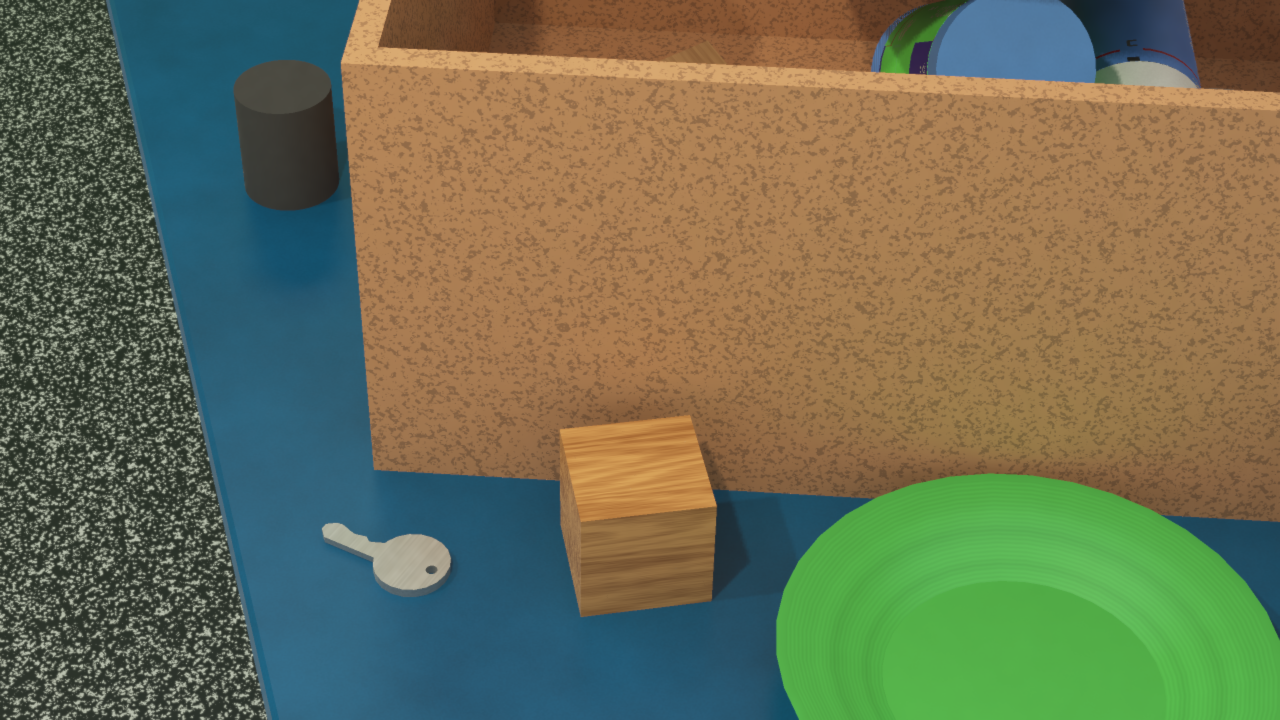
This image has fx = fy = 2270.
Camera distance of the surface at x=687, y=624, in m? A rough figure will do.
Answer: 0.75 meters.
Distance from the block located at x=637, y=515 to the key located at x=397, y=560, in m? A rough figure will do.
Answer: 0.09 meters.
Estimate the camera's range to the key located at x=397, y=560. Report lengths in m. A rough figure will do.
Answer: 0.76 meters.
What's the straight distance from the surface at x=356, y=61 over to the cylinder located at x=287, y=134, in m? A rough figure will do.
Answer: 0.21 meters.
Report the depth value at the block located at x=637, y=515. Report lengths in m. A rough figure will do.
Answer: 0.72 meters.
